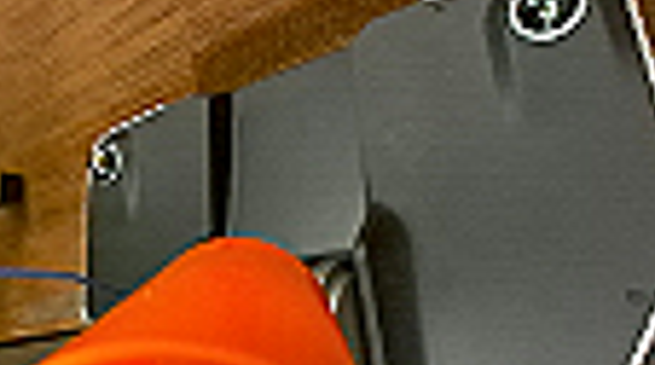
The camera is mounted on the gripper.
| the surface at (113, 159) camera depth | 68 centimetres |
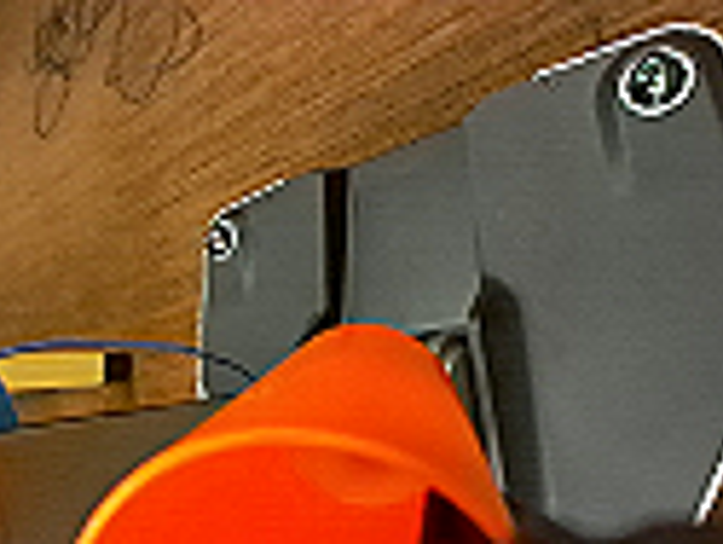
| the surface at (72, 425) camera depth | 26 centimetres |
